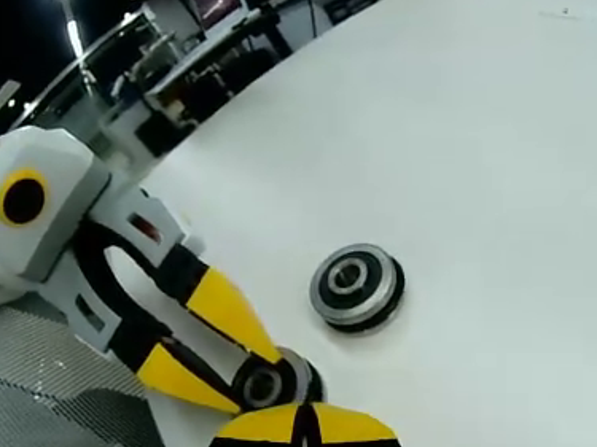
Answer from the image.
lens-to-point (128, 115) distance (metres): 3.28
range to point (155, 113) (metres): 3.37
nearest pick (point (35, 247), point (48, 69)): point (35, 247)
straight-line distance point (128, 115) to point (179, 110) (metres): 0.63
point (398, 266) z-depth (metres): 0.15
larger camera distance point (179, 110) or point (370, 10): point (179, 110)
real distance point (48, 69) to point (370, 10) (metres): 5.19
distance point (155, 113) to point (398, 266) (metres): 3.83
